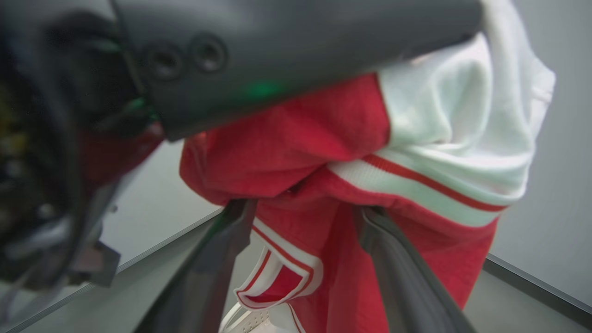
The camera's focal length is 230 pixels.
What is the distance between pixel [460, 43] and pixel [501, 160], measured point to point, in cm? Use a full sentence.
distance from pixel [460, 43] to pixel [501, 160] is roughly 3.9 cm
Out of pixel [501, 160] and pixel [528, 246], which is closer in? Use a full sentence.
Of pixel [528, 246] and pixel [501, 160], the one nearer the lens is pixel [501, 160].
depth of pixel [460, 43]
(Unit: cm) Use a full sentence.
The distance from the camera to pixel [460, 43] is 6.1 cm.
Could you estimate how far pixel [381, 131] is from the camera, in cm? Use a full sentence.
Looking through the camera, pixel [381, 131] is about 6.7 cm away.
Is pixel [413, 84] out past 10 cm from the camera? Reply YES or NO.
NO
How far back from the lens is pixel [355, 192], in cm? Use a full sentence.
Along the camera's viewing axis, pixel [355, 192] is 8.2 cm out.
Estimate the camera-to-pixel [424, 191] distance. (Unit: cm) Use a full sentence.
The camera is separated from pixel [424, 191] by 7.9 cm.
